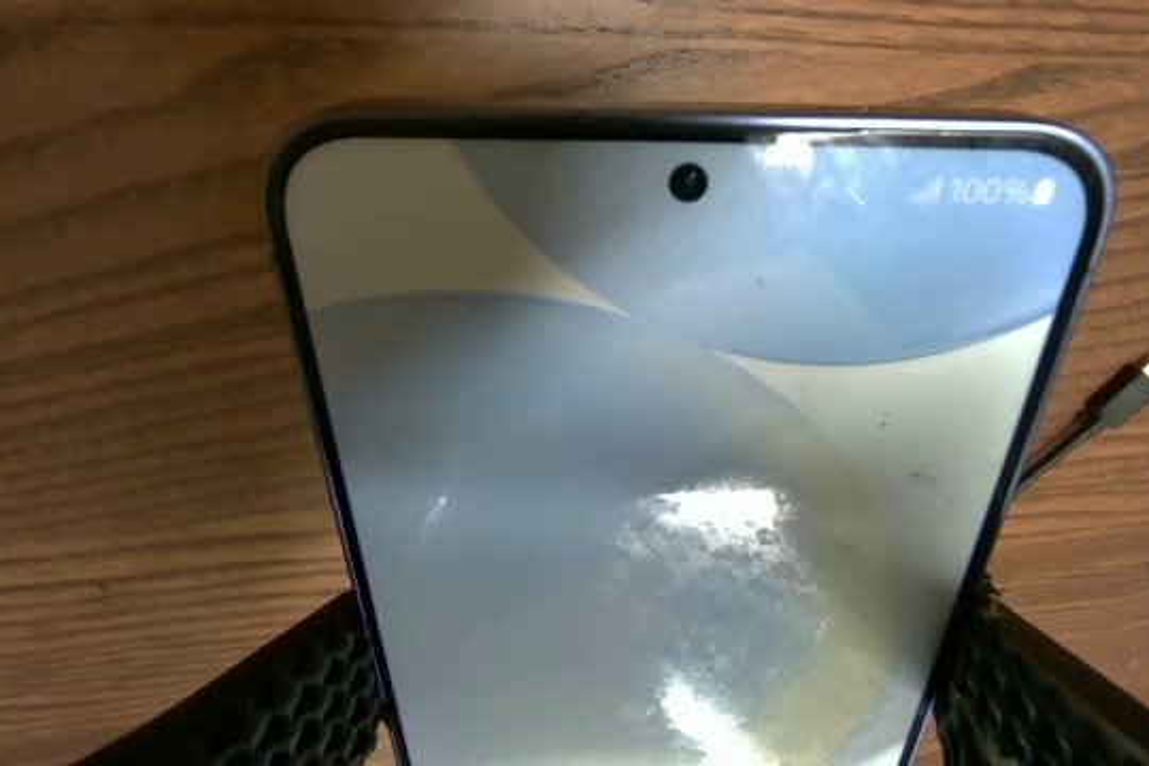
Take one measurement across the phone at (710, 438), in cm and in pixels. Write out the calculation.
Physical span ≈ 7.8 cm
Endpoints: (320, 438), (1028, 438)
Span in the image = 1028 - 320 = 708 px
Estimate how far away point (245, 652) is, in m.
0.207
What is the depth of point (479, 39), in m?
0.145
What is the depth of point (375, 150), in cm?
6.2
